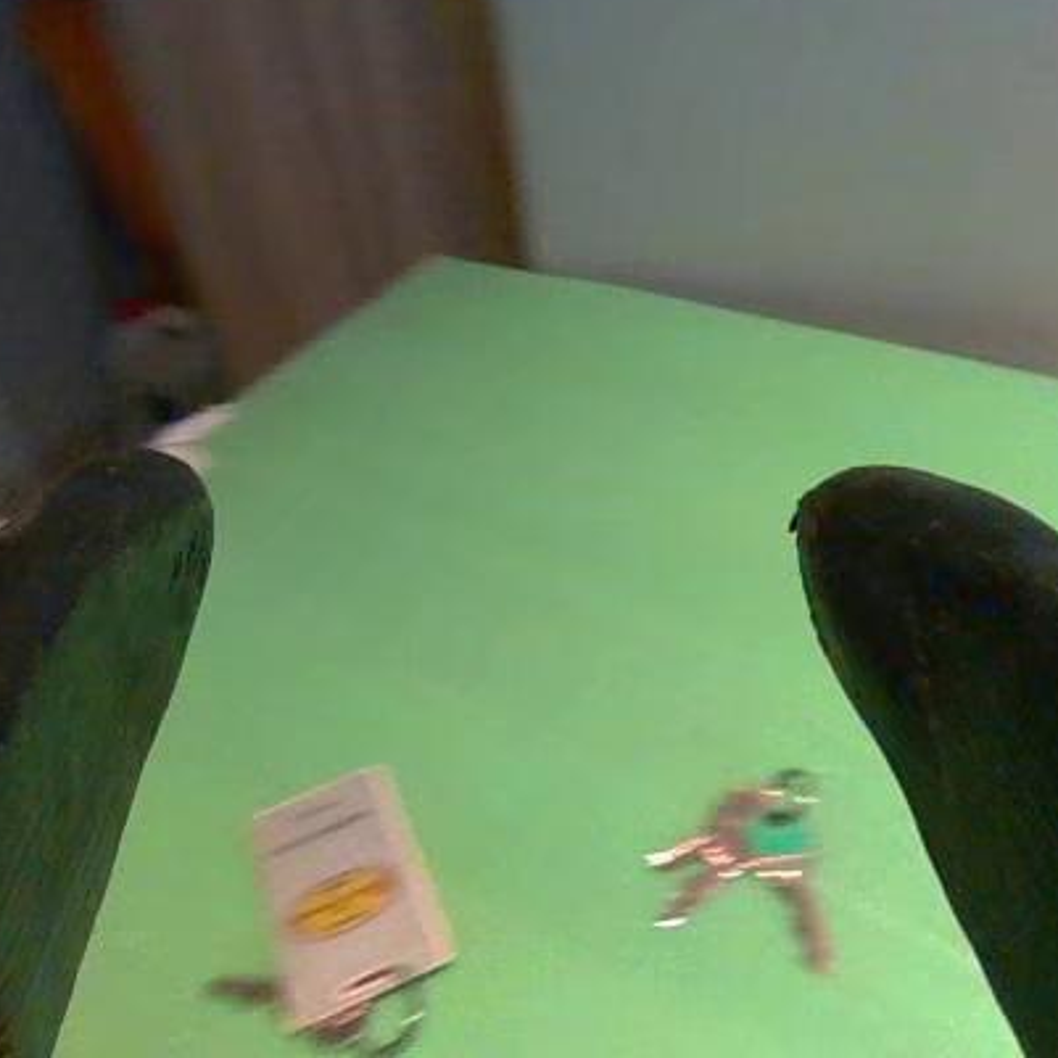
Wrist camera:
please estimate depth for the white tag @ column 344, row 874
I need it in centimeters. around 35.4 cm
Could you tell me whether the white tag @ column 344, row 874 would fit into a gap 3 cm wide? no
